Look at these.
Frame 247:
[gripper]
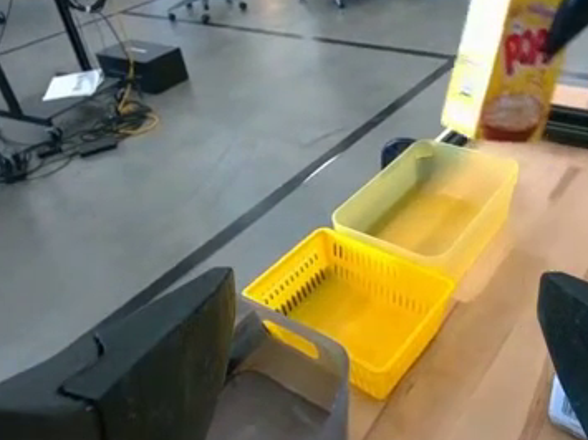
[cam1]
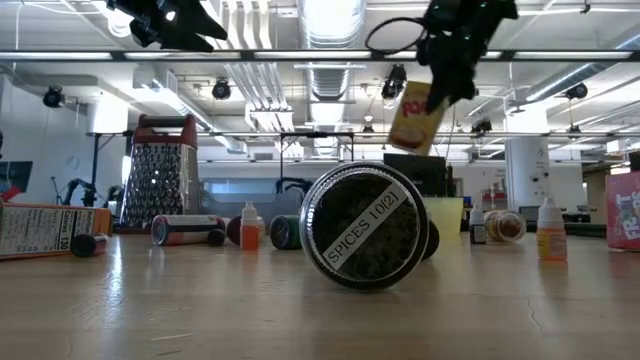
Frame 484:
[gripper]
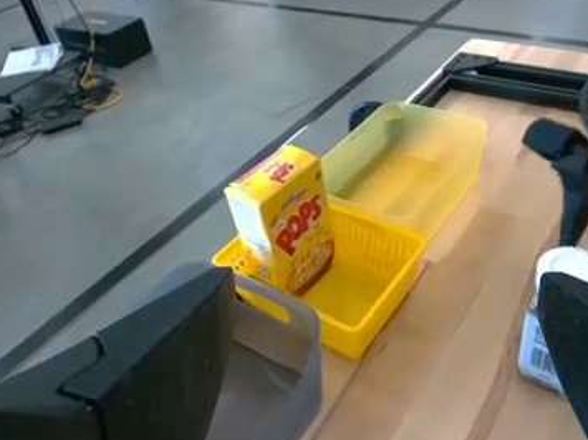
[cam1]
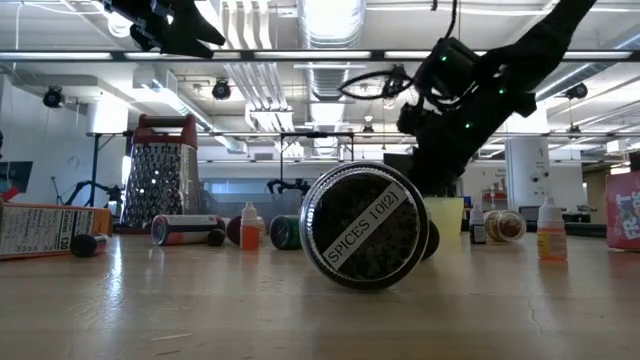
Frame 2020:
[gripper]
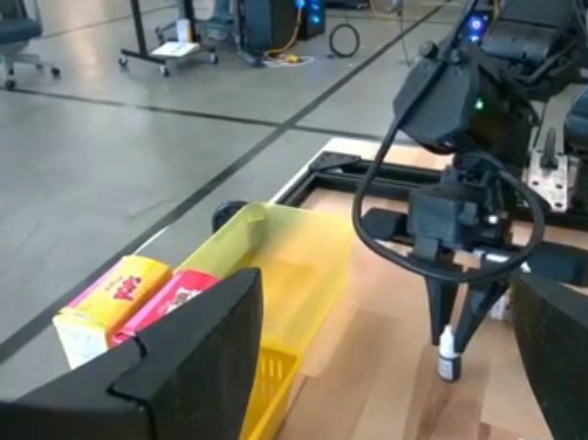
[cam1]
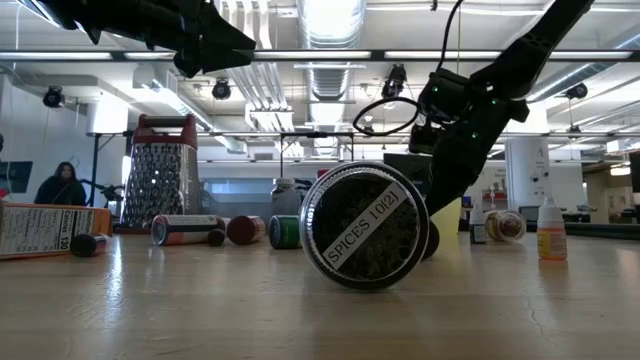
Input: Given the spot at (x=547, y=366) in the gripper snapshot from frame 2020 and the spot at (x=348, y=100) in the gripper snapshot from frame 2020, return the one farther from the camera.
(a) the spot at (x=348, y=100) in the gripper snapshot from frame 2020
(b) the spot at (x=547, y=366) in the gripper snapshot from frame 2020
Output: a
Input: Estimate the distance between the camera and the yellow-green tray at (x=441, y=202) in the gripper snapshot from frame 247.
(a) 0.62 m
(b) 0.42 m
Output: a
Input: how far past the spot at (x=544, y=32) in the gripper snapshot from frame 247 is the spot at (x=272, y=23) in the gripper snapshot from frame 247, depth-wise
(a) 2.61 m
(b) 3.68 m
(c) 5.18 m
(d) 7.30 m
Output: b
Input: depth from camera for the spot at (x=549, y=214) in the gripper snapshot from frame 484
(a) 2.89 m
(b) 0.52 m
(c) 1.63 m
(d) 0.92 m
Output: b
